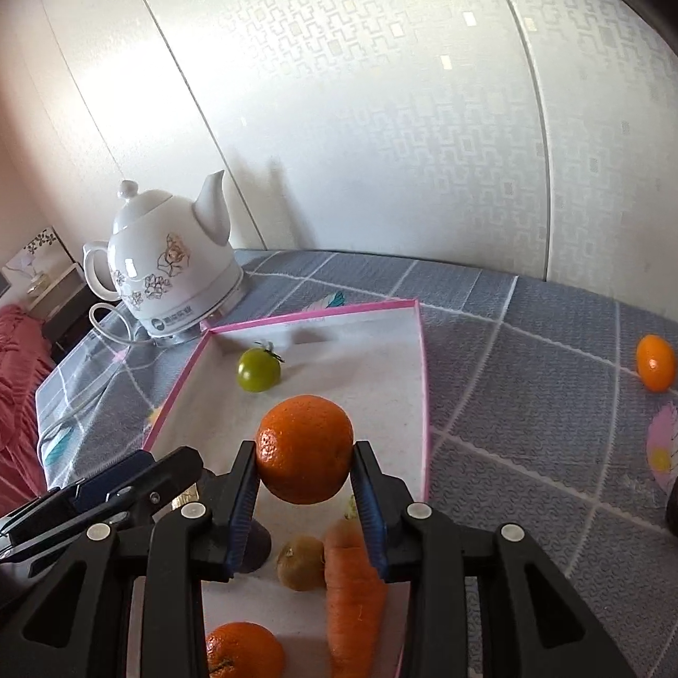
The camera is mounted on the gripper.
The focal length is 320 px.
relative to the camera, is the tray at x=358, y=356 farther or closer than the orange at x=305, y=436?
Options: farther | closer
farther
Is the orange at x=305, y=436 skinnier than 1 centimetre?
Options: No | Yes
No
